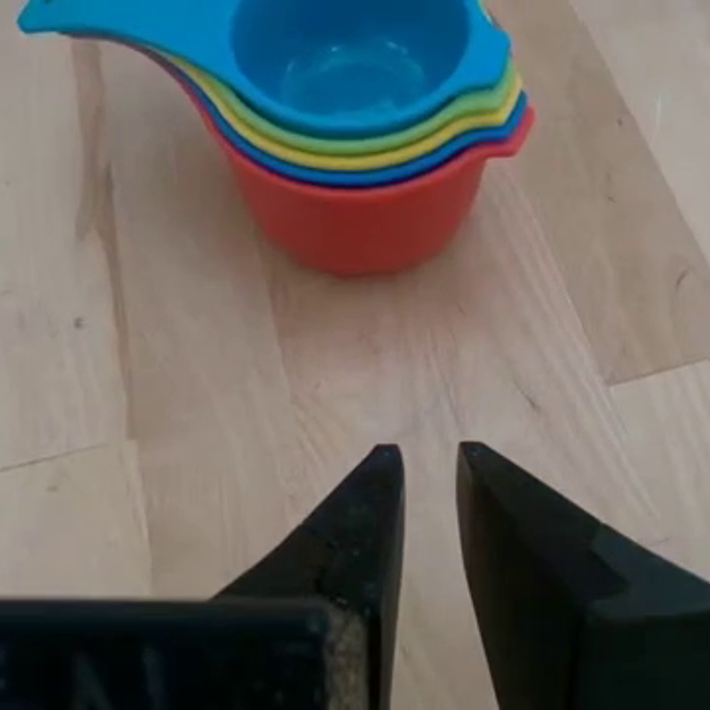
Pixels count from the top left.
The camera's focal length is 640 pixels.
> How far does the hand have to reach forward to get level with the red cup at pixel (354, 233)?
That'd be 7.9 cm.
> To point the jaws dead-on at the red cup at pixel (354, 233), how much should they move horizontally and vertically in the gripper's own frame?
The gripper should go 1.4 cm to the left and 2.7 cm up.
